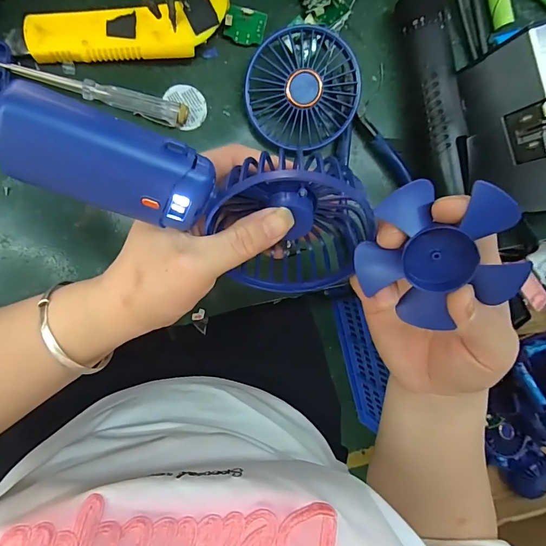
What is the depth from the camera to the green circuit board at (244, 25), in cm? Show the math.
Edges: (224, 21), (264, 30)
Real span parallel to the image plane ≈ 3.2 cm
Span in pixels = √((264 - 224)² + (30 - 21)²) = 41 px
Focal length ≈ 380 px
Distance from the camera = focal length × real span / span in pixels = 380 × 3.2 / 41 = 29.7 cm
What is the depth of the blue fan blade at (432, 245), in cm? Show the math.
Edges: (353, 263), (531, 264)
Real span parallel to the image plane ≈ 8.5 cm
Span in pixels = √((531 - 353)² + (264 - 263)²) = 178 px
Distance from the camera = focal length × real span / span in pixels = 380 × 8.5 / 178 = 18.1 cm
